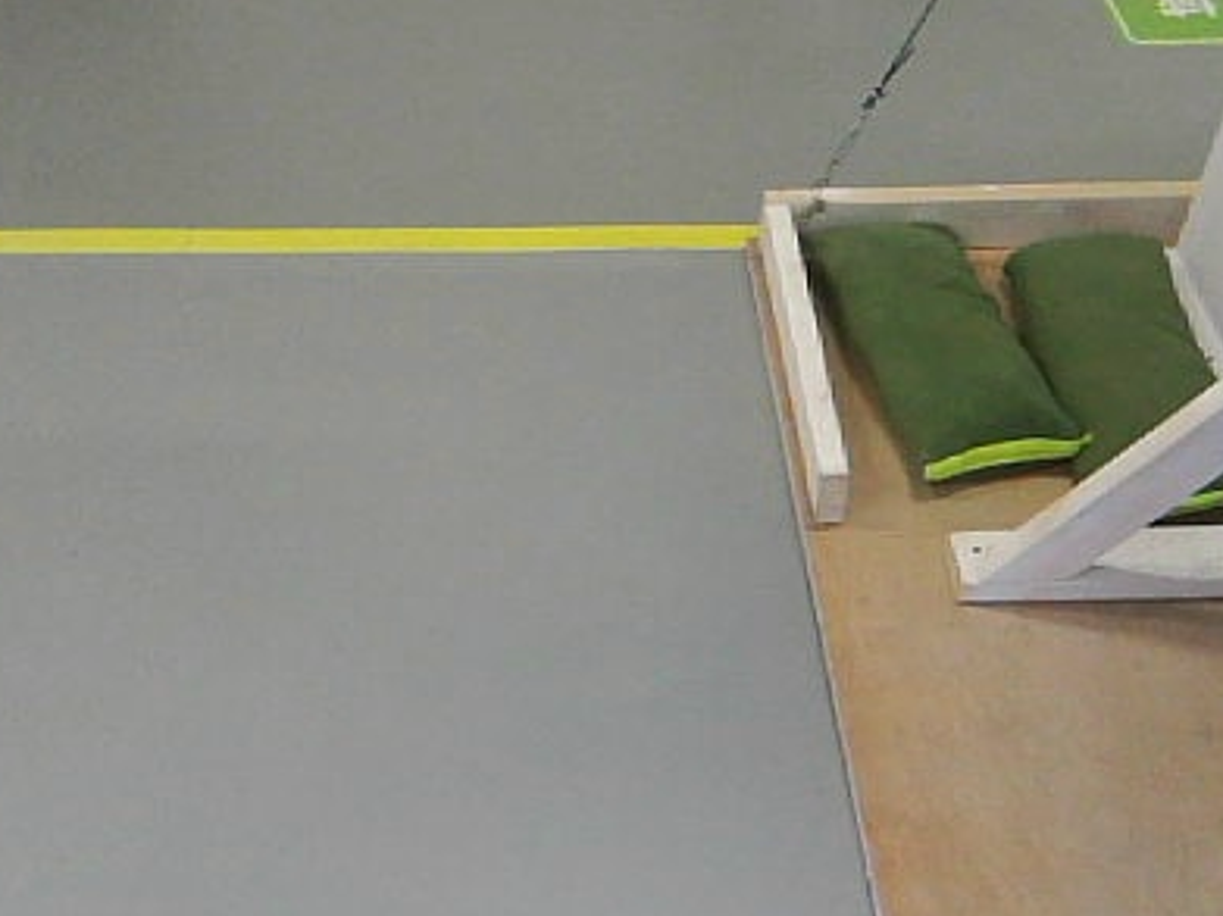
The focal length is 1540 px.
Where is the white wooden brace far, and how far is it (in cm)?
(1118, 554), 166.5 cm
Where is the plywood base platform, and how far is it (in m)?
(1099, 839), 1.498 m
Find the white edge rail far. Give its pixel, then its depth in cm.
(1152, 207), 203.6 cm
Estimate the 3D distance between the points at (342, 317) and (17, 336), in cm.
42.2
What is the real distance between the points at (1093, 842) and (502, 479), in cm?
78.5
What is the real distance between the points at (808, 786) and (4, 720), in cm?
83.8
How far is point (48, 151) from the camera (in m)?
2.308
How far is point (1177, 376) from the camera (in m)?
1.822
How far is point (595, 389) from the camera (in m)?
1.958
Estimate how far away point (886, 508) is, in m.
1.773
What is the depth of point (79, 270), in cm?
207.9
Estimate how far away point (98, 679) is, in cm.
165.0
